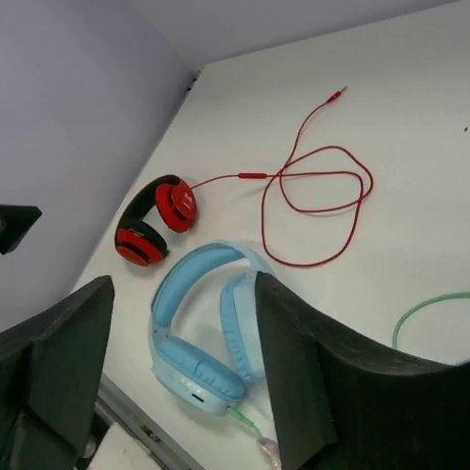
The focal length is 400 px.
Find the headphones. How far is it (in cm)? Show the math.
Location: (140, 243)
Edge pixels: (124, 257), (187, 183)
Size in pixels = sqrt((187 - 124)**2 + (257 - 183)**2) = 97 px
True size ~ 16.0 cm
Distance = focal length * true size / size in pixels = 400 * 16.0 / 97 = 66.0 cm
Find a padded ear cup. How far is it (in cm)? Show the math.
Location: (188, 358)
Edge pixels: (162, 342), (243, 396)
Size in pixels = sqrt((243 - 162)**2 + (396 - 342)**2) = 97 px
True size ~ 10.6 cm
Distance = focal length * true size / size in pixels = 400 * 10.6 / 97 = 43.7 cm
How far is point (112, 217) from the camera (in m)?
0.956
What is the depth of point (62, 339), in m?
0.091
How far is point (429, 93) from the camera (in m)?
0.509
